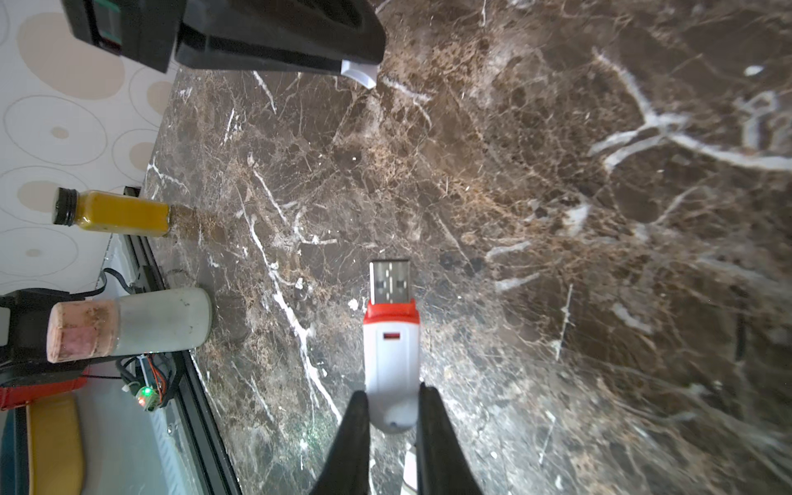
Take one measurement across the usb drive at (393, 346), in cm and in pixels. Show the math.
True size ≈ 1.7 cm
Opposite edges: (364, 346), (419, 346)
Apparent size = 419 − 364 = 55 px
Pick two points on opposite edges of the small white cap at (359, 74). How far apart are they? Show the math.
True size ≈ 1.7 cm
Opposite edges: (340, 71), (376, 77)
Apparent size = √((376 − 340)² + (77 − 71)²) = 36 px
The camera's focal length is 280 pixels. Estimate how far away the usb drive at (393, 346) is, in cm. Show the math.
Distance = focal length × true size / apparent size = 280 × 1.7 / 55 = 8.7 cm
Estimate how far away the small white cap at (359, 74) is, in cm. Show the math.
Distance = focal length × true size / apparent size = 280 × 1.7 / 36 = 13.2 cm
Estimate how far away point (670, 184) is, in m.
0.118
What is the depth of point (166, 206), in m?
0.404
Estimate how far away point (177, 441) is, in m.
0.326
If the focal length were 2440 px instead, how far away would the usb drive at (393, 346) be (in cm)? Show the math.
Distance = focal length × true size / apparent size = 2440 × 1.7 / 55 = 75.4 cm
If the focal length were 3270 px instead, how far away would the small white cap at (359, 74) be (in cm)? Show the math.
Distance = focal length × true size / apparent size = 3270 × 1.7 / 36 = 154.4 cm
